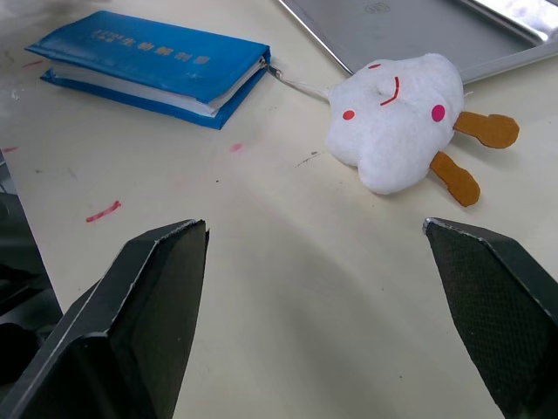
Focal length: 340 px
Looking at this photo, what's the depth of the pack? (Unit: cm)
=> 25 cm.
